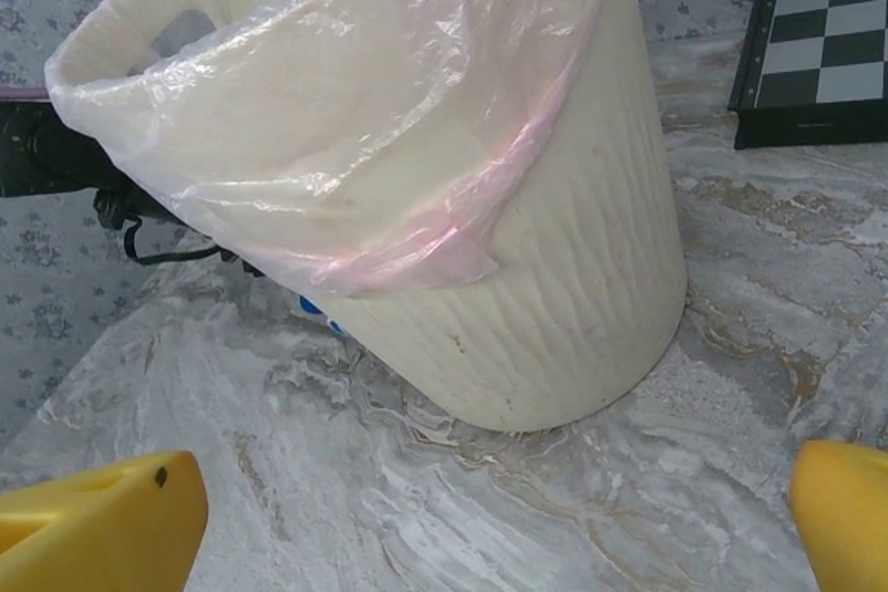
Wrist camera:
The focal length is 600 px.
**Question:** What is the forward (approach-axis) distance from the jaw tips to the bin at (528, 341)? [cm] A rough figure will do. Just the number.
**Answer:** 18

**Question:** My fingers vs the bin: how far apart, left to right? [cm] A rough figure will do. Just the number. Positive means right.
**Answer:** +2

